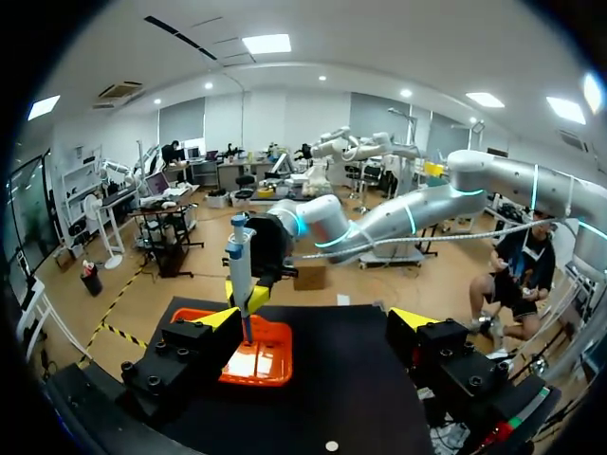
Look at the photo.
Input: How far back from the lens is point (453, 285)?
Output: 176.6 centimetres
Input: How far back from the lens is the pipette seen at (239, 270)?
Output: 22.7 centimetres
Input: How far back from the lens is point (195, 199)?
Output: 372.0 centimetres
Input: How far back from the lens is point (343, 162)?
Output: 141.7 centimetres
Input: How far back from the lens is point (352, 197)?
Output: 420.0 centimetres
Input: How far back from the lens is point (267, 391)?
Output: 33.2 centimetres
